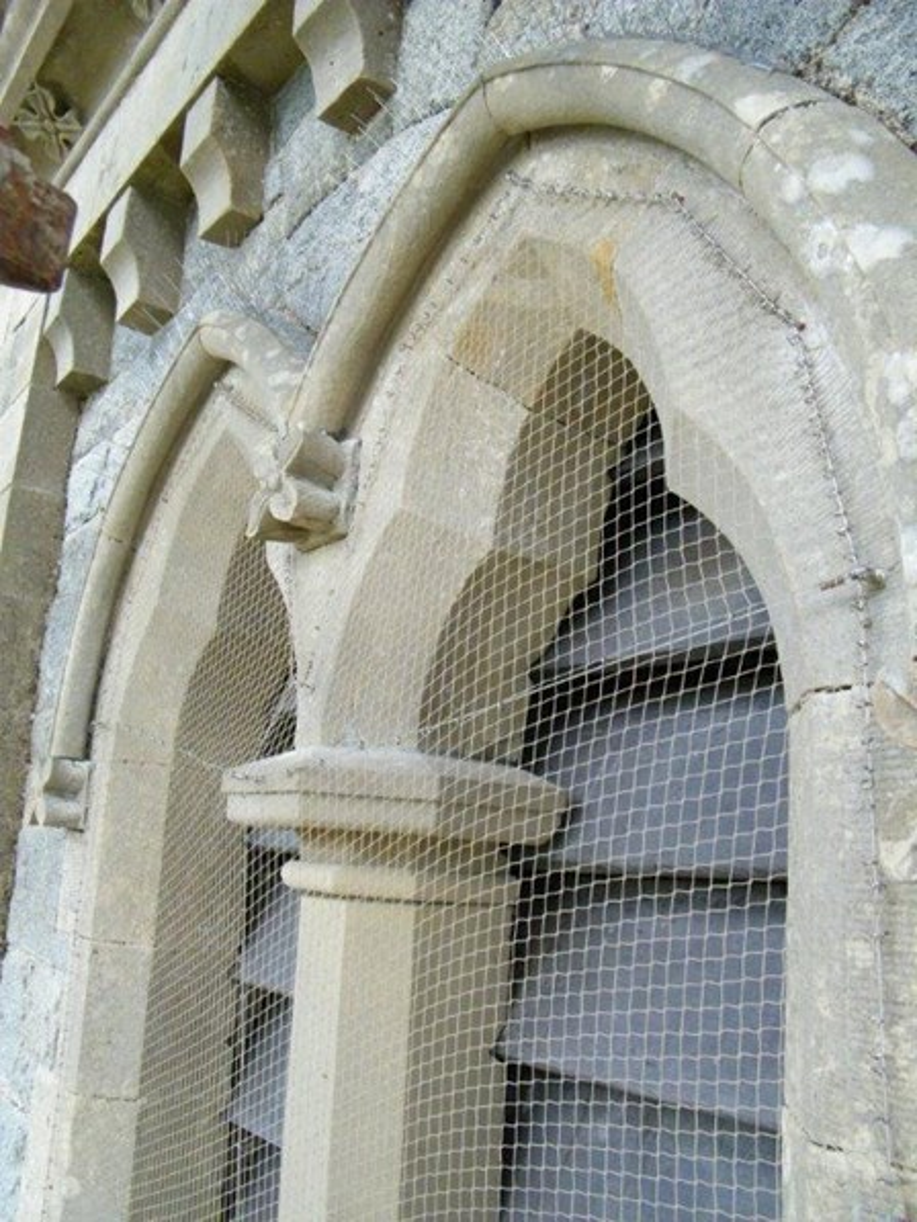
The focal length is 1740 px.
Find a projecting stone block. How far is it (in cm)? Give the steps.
Pixel: (226, 160)
Opposite edges: (224, 80), (228, 244)
Size in pixels = √((228 - 224)² + (244 - 80)²) = 164 px
Real size ≈ 26.9 cm
Distance from the camera = focal length · real size / size in pixels = 1740 · 26.9 / 164 = 285.4 cm
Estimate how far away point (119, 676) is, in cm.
302.8
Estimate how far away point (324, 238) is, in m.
2.62
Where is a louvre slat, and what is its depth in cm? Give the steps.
Pixel: (658, 995)
Opposite edges: (529, 971), (780, 1018)
Size in pixels = √((780 - 529)² + (1018 - 971)²) = 255 px
Real size ≈ 30.9 cm
Distance from the camera = focal length · real size / size in pixels = 1740 · 30.9 / 255 = 210.8 cm
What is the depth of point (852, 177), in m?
1.67
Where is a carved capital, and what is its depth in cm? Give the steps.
Pixel: (396, 821)
Opposite edges: (228, 805), (551, 834)
Size in pixels = √((551 - 228)² + (834 - 805)²) = 324 px
Real size ≈ 41.6 cm
Distance from the camera = focal length · real size / size in pixels = 1740 · 41.6 / 324 = 223.4 cm
